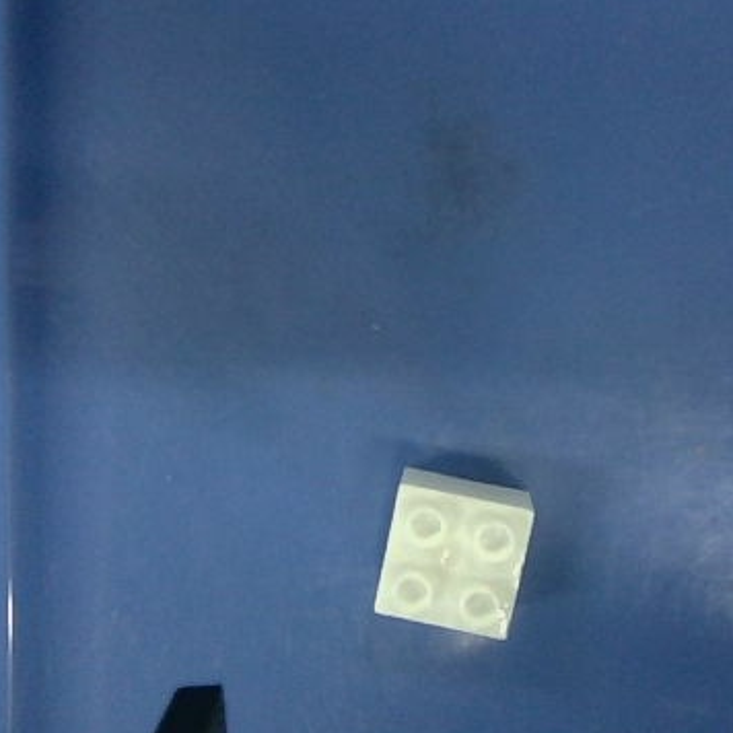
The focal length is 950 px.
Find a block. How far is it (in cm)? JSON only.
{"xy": [460, 534], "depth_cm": 22.5}
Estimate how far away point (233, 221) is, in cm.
23.9
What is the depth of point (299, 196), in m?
0.237
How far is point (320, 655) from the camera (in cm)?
25.0
